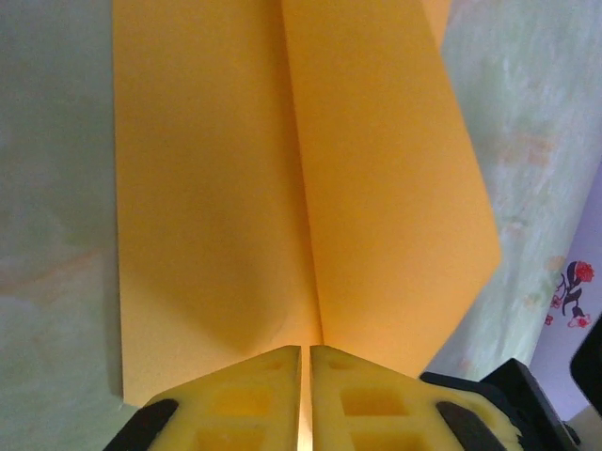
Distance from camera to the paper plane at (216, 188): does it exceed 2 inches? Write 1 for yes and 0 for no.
1
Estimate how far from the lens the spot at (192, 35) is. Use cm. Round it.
7 centimeters or so.
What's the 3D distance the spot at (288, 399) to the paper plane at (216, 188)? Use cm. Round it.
Best guess: 4 centimeters.
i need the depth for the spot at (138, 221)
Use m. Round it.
The camera is 0.07 meters from the spot at (138, 221).
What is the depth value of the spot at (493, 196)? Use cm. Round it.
Depth: 21 centimeters.
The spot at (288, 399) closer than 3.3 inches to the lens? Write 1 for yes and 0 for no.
1
